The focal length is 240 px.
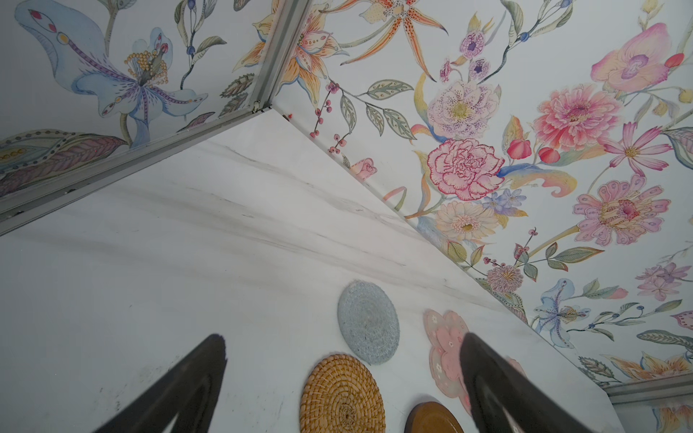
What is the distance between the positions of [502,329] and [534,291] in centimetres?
17.4

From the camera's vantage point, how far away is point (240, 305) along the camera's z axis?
0.877 feet

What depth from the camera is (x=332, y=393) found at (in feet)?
0.870

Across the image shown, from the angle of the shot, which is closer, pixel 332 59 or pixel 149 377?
pixel 149 377

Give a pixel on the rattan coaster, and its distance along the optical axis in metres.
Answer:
(341, 393), 0.270 metres

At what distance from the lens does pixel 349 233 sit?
1.428 feet

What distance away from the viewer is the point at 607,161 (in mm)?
450

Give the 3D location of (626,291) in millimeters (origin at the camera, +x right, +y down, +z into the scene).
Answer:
(654, 175, 560)

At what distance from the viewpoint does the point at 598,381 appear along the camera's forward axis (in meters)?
0.702

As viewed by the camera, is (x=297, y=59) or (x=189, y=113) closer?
(x=189, y=113)

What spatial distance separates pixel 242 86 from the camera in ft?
1.623

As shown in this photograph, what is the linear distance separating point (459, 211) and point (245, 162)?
478 mm

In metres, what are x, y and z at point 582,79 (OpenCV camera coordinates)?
(0.399, -0.203, 0.404)

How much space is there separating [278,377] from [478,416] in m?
0.222

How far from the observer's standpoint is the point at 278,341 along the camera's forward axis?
0.268 meters

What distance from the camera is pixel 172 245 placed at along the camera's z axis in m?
0.262

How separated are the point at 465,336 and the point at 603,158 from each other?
0.578 meters

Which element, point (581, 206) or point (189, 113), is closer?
point (189, 113)
